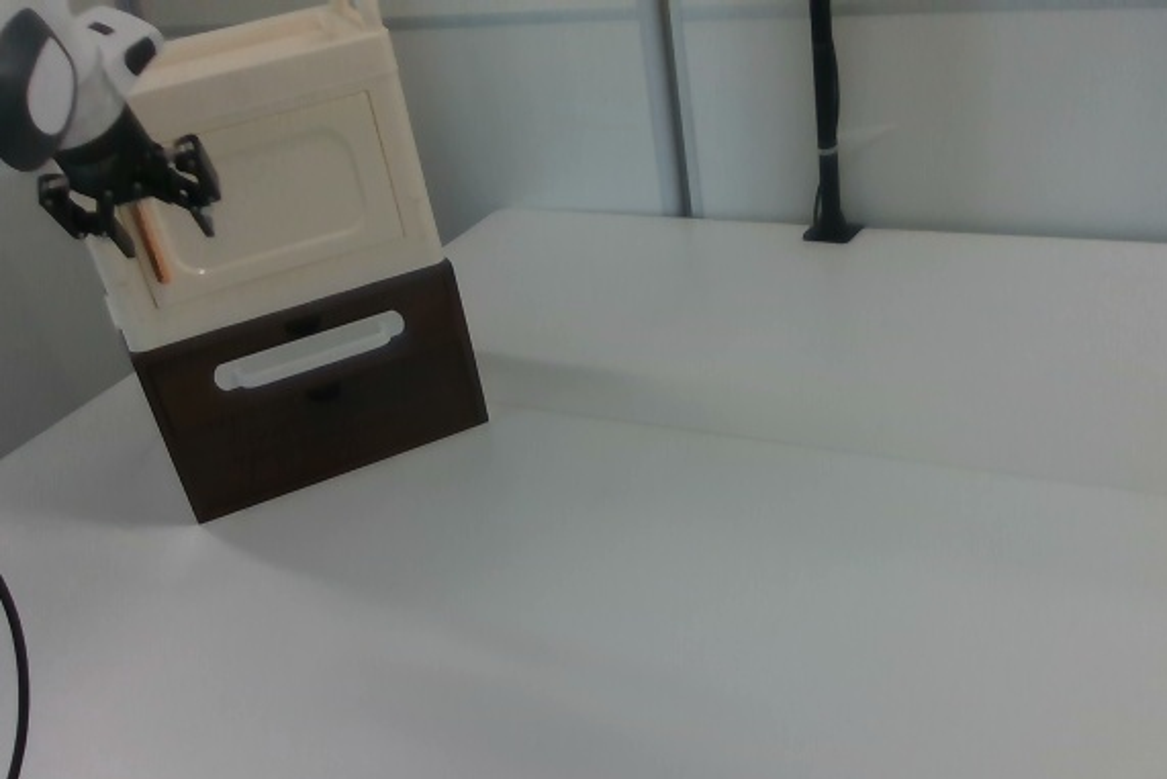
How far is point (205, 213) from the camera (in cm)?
113.1
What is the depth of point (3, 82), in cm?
83.1
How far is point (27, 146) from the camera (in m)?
0.858
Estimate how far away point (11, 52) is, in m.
0.840
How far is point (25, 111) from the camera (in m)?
0.844
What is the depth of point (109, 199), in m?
1.068
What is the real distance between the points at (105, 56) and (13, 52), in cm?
13.0
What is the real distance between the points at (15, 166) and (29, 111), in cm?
4.2
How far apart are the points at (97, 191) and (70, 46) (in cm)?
16.6
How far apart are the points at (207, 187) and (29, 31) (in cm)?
24.7
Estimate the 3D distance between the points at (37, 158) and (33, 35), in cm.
8.2
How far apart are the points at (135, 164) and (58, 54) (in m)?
0.158
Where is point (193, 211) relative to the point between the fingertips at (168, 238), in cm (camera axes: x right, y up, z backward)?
3.6, 1.7, 3.5
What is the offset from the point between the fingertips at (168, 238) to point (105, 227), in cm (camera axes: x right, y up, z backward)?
-3.7, -0.1, 4.9
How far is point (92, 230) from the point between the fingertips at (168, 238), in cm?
6.7
